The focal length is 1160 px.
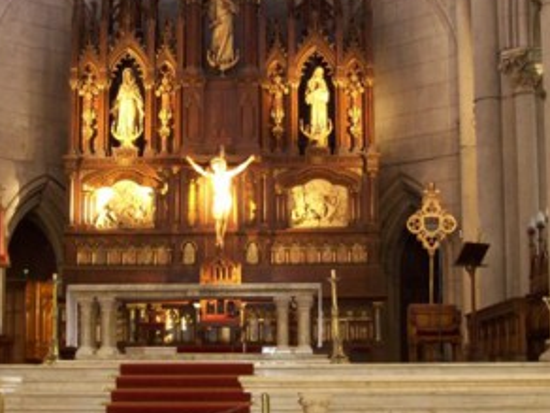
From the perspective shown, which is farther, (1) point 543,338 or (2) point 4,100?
(2) point 4,100

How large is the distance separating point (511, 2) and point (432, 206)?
380cm

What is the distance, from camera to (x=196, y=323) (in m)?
19.5

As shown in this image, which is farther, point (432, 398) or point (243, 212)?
point (243, 212)

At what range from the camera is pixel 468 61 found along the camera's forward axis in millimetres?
25397

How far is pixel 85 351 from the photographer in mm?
15293

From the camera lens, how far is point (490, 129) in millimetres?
20670

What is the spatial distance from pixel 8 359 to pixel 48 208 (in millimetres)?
5472

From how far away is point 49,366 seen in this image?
13560mm

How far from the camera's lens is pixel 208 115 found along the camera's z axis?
26004mm

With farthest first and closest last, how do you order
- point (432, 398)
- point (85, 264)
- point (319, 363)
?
point (85, 264) → point (319, 363) → point (432, 398)

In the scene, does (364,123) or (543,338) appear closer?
(543,338)

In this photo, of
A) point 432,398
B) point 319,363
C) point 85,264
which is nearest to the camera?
point 432,398

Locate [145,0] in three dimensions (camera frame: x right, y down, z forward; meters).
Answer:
(-3.06, -4.86, 27.63)

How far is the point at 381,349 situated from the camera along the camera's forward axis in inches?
983

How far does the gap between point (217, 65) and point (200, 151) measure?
7.21ft

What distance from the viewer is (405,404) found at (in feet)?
40.0

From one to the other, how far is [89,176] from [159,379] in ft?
42.0

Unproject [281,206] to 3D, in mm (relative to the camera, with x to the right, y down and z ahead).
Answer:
(140, 4, 25360)

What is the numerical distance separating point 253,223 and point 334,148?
101 inches

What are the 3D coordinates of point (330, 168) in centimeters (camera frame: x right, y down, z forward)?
(121, -82, 2540)

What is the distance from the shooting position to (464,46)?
25.4m

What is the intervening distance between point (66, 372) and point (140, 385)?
86 centimetres
